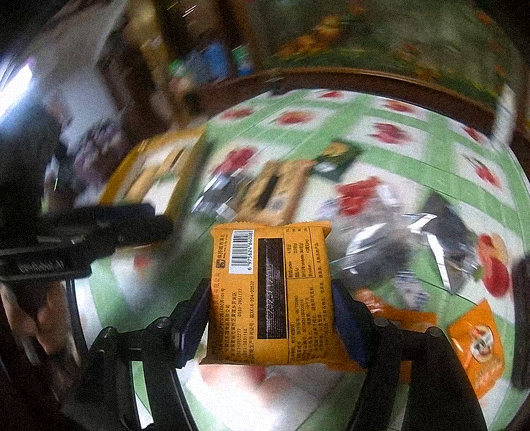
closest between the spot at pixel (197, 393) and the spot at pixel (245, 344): spot at pixel (245, 344)
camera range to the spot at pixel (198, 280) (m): 0.193
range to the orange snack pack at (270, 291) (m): 0.102
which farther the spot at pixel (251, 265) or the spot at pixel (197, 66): spot at pixel (197, 66)
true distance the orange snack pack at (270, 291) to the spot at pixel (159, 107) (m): 4.302
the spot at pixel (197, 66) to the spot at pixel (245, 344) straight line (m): 1.908
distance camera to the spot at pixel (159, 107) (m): 2.988
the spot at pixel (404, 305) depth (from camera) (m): 0.131
